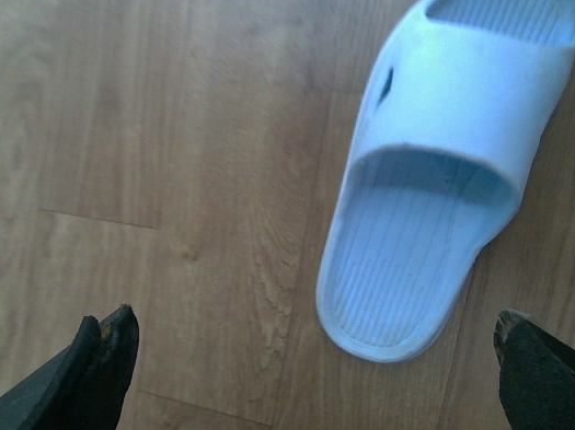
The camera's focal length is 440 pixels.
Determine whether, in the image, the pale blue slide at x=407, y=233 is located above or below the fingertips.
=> above
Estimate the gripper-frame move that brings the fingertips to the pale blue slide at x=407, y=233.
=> right by 7.3 cm, down by 6.4 cm, forward by 14.7 cm
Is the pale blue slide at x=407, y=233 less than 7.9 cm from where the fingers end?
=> no
